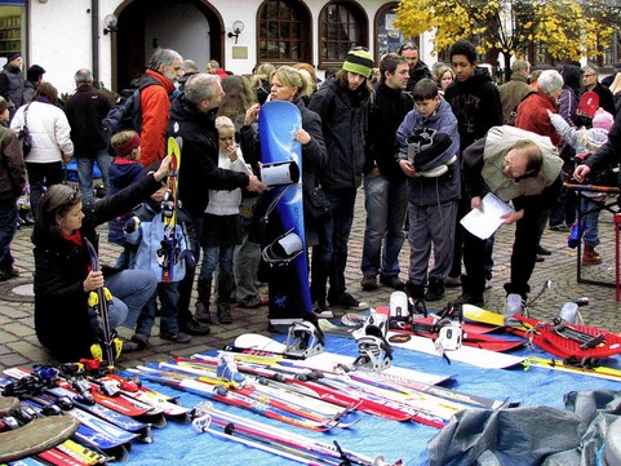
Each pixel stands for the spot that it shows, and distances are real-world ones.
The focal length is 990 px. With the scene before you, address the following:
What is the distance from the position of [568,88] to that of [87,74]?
577 centimetres

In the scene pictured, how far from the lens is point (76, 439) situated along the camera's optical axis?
4.62 metres

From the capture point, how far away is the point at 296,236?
6.84 metres

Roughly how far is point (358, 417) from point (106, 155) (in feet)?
23.9

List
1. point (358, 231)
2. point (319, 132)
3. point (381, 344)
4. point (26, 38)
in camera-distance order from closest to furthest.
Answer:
point (381, 344)
point (319, 132)
point (358, 231)
point (26, 38)

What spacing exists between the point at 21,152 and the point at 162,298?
3203 millimetres

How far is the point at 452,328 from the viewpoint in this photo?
6431 millimetres

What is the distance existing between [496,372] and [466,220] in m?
1.64

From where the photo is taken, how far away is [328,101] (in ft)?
24.5

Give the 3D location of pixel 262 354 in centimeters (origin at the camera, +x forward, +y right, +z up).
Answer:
(616, -30, -75)

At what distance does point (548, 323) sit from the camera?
656cm

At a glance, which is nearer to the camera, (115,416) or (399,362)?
(115,416)

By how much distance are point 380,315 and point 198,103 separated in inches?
72.3

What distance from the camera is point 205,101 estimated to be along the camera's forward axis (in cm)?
654

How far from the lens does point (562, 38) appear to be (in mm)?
20322

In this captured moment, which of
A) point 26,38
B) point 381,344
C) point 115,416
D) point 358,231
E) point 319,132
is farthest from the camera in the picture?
point 26,38

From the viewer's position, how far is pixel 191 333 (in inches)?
266

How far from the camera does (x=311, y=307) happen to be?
7.07 metres

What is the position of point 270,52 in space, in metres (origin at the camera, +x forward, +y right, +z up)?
(22.86, -0.92, 4.16)

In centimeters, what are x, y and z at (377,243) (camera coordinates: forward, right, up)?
(811, 55, -8)

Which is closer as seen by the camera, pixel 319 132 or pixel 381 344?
pixel 381 344

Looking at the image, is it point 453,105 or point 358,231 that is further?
point 358,231

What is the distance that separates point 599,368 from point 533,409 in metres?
1.94
